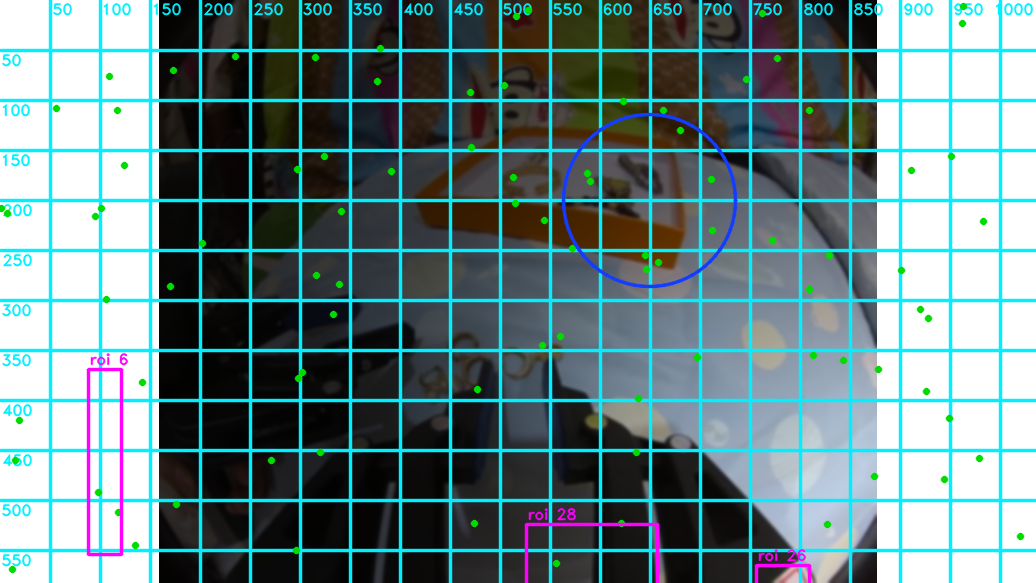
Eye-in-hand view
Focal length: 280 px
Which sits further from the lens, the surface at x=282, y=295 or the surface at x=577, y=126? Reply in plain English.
The surface at x=577, y=126 is the farther one.
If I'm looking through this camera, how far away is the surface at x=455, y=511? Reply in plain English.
It's roughly 3.6 inches from the lens.
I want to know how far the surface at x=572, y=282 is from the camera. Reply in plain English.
About 6.6 inches.
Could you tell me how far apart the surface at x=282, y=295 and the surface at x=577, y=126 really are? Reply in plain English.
19.9 inches
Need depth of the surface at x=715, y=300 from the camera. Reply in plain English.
Around 5.6 inches.
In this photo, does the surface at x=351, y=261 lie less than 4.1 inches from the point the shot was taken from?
Nope.
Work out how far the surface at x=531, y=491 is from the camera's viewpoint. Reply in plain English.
Around 3.8 inches.
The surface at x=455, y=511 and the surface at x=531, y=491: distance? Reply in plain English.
It's about 1.3 inches.
